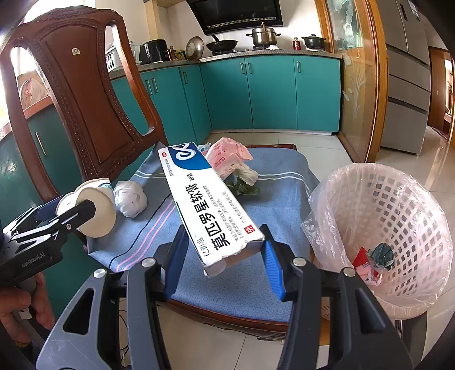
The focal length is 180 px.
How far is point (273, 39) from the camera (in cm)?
118.4
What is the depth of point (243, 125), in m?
1.624
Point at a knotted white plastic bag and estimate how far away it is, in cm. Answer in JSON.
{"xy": [130, 195], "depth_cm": 30.2}
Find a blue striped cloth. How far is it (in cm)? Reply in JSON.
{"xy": [241, 292], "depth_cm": 17.9}
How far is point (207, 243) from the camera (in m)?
0.099
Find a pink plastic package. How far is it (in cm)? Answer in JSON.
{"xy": [226, 154], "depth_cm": 30.3}
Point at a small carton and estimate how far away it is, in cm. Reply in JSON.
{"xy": [225, 236], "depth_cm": 10.2}
